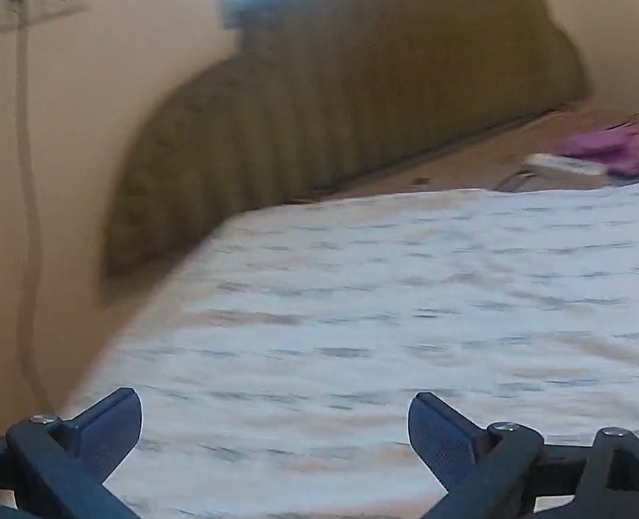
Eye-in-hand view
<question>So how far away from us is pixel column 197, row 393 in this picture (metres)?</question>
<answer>Depth: 0.424 m.</answer>
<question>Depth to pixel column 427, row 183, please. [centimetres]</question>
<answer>Pixel column 427, row 183 sits about 111.3 cm away.</answer>
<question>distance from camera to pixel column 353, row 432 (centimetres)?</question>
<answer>About 35.7 cm.</answer>
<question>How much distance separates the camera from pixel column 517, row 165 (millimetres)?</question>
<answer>About 1108 mm from the camera.</answer>
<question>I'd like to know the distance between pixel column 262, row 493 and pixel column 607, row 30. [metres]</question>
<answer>2.398 m</answer>
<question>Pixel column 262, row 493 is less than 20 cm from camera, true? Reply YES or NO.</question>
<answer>NO</answer>
